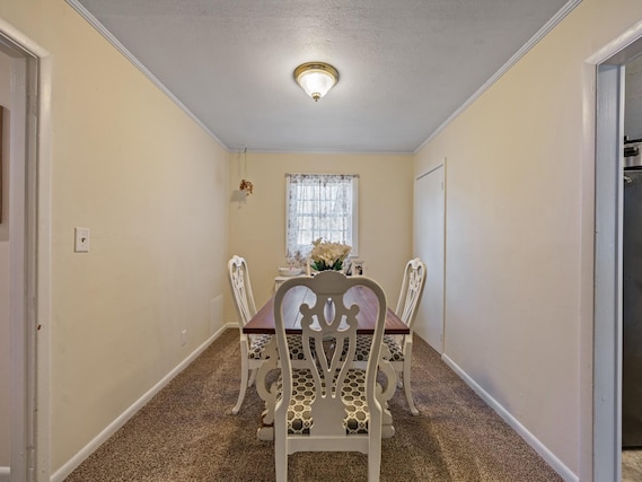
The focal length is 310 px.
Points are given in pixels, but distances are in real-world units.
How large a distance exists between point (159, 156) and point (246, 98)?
82 cm

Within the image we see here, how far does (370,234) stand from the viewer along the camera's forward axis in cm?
405

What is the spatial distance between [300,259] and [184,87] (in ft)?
7.44

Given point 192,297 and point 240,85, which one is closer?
point 240,85

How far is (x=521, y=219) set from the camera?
1.84m

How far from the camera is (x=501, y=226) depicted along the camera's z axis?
80.9 inches

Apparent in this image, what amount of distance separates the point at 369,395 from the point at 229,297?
3057 millimetres

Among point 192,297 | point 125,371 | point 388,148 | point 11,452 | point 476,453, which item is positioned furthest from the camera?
point 388,148

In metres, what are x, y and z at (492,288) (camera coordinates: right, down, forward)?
(1.19, 0.33, 2.15)

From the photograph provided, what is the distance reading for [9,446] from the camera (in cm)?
145

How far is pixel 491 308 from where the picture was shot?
215 cm

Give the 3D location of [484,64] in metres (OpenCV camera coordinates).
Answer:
(1.06, -1.14, 2.00)

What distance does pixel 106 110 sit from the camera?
5.88 ft

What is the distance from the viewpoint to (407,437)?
179 centimetres

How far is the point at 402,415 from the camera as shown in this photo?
2009mm

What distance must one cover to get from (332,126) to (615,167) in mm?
2336

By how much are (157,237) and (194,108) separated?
4.05ft

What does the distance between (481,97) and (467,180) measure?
618 mm

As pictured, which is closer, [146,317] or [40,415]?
[40,415]

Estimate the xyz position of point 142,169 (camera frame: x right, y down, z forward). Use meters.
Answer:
(-1.20, -0.48, 2.15)

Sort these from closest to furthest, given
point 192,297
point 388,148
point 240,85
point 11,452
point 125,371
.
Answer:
point 11,452 → point 125,371 → point 240,85 → point 192,297 → point 388,148

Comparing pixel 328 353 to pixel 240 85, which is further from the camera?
pixel 240 85

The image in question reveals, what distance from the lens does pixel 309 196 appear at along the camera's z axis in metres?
4.03
